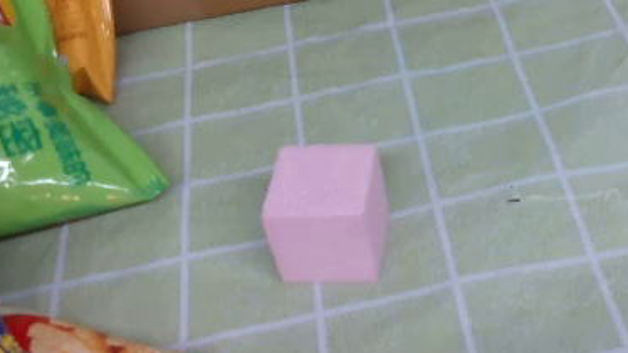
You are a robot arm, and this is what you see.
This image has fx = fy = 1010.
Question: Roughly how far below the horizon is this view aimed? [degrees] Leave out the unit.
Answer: 43

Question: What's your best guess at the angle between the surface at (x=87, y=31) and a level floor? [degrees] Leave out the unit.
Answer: 47

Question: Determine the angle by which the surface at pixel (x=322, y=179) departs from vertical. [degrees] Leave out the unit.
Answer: 89

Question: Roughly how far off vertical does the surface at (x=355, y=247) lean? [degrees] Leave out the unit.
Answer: 1

